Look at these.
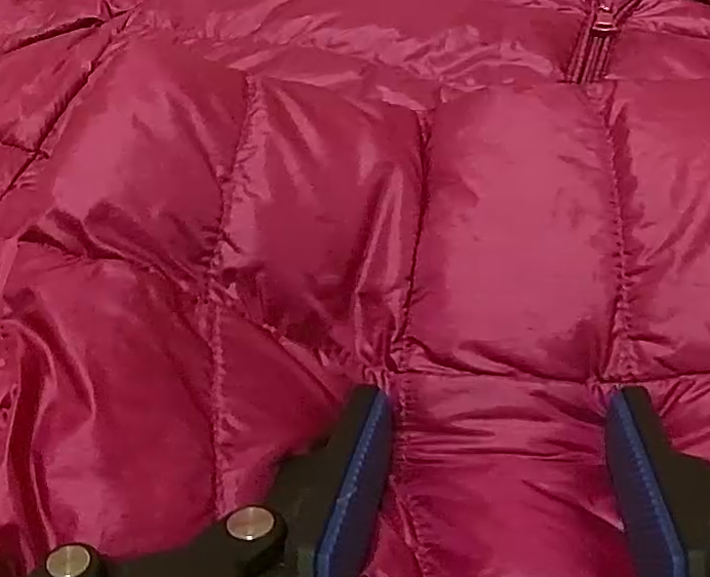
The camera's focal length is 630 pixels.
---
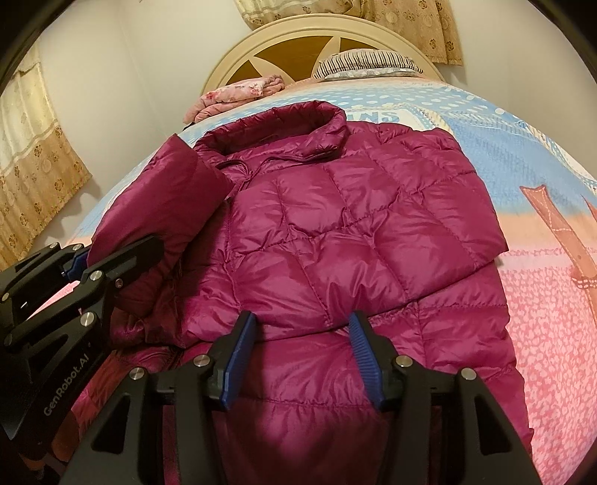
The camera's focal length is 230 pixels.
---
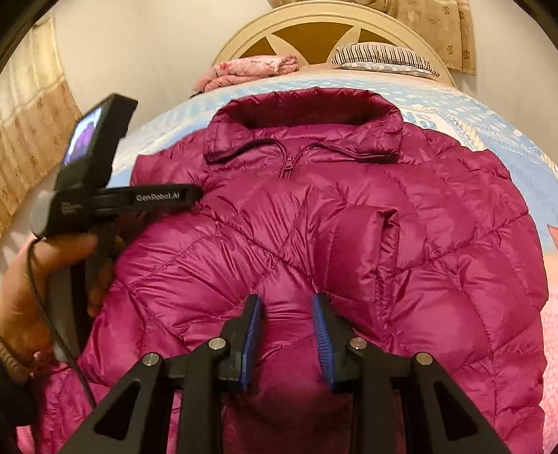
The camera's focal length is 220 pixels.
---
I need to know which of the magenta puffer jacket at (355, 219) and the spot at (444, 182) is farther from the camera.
the spot at (444, 182)

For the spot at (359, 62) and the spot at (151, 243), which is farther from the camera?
the spot at (359, 62)

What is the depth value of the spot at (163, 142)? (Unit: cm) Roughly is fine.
approximately 43cm

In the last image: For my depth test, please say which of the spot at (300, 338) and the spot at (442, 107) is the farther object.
the spot at (442, 107)

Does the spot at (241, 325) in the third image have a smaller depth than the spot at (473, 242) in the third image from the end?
yes

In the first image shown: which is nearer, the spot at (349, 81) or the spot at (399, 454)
the spot at (399, 454)

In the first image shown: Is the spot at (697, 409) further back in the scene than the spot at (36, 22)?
no

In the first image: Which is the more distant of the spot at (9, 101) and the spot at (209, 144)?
the spot at (9, 101)

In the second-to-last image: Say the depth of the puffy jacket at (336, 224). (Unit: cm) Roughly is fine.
approximately 15cm

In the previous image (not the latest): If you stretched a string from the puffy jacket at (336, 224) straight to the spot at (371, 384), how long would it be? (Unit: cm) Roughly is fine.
approximately 10cm

